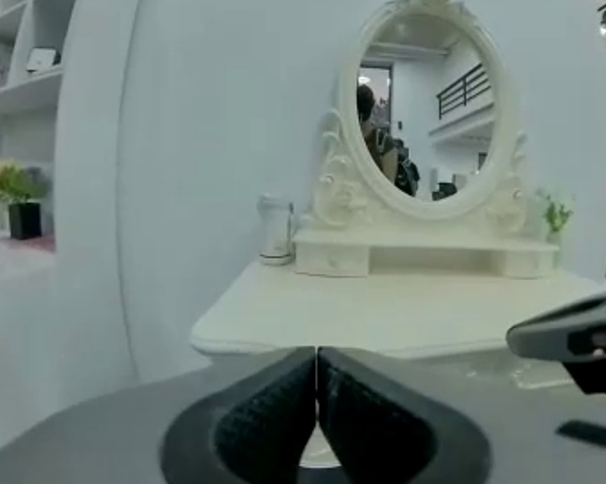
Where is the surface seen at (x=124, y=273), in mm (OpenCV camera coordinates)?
(-614, 120, 841)

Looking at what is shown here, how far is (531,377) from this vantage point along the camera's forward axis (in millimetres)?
370

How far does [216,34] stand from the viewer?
66.5 centimetres

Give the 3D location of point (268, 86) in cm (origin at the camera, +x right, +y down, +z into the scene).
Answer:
(-10.3, -44.5, 69.4)

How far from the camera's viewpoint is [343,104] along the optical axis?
654mm

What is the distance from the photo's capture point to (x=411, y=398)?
67 millimetres

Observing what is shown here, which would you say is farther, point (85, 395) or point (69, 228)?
point (85, 395)

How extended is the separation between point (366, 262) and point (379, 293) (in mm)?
100

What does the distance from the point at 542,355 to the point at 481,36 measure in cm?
88.7

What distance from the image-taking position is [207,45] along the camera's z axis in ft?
2.211

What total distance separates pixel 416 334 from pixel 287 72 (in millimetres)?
728

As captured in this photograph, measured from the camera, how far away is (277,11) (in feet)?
2.097

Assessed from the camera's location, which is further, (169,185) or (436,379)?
(169,185)

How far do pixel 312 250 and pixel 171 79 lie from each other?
685 millimetres

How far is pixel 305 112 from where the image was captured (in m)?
0.703

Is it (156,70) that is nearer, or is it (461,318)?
(461,318)

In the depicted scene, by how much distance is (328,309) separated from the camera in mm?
470

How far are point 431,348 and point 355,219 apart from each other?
0.430m

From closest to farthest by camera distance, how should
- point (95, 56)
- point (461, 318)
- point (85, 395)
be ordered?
point (461, 318), point (95, 56), point (85, 395)

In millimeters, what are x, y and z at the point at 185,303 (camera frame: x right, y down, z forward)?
(-384, 209, 848)

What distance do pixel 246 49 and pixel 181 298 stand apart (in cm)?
81.1

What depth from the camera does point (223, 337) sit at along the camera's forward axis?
0.362m

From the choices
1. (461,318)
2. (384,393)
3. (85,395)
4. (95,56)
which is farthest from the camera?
(85,395)
